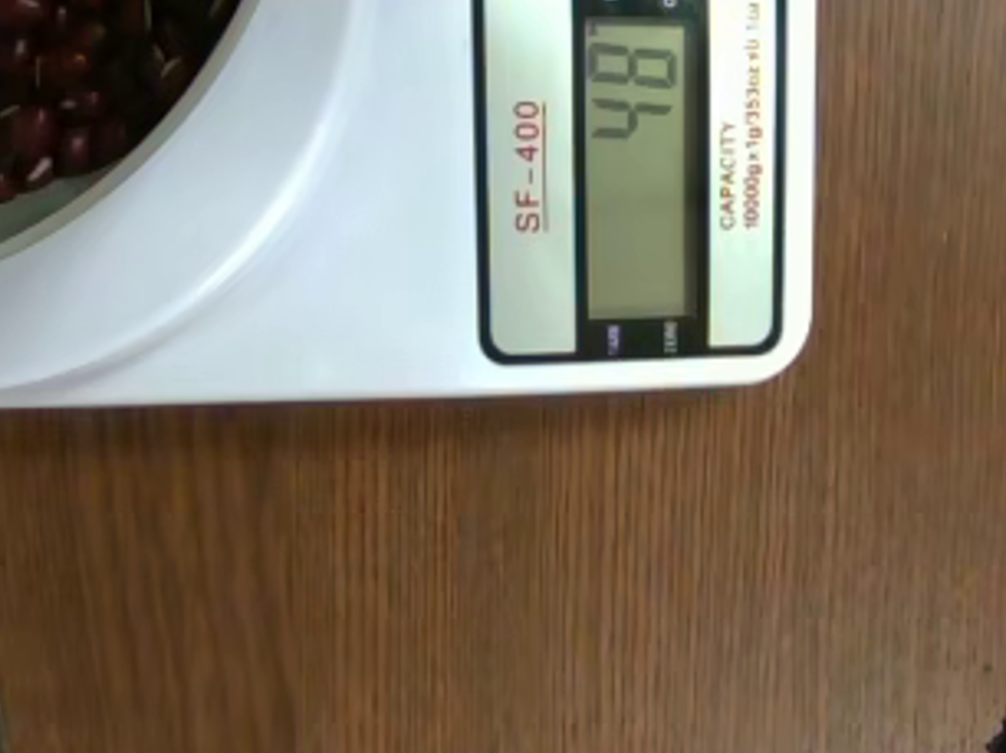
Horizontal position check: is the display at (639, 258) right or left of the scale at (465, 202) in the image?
right
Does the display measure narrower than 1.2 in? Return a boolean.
true
